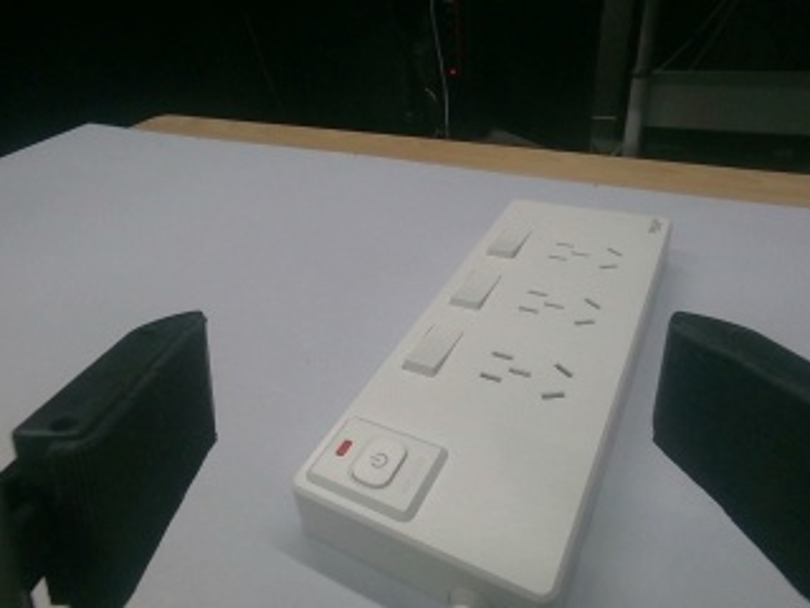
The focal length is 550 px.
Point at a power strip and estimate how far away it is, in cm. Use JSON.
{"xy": [444, 482], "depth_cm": 16.8}
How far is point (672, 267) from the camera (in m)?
0.285
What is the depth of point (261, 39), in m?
1.328
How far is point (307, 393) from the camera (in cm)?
24.2
